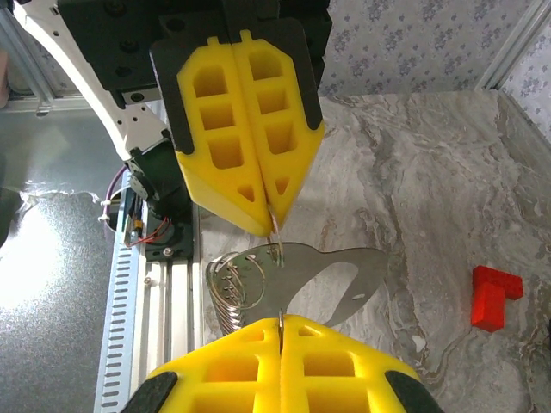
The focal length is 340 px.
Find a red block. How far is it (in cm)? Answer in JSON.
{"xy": [488, 301], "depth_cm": 47.0}
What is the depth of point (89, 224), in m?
0.531
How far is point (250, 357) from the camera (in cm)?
7.1
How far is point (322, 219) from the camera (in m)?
0.564
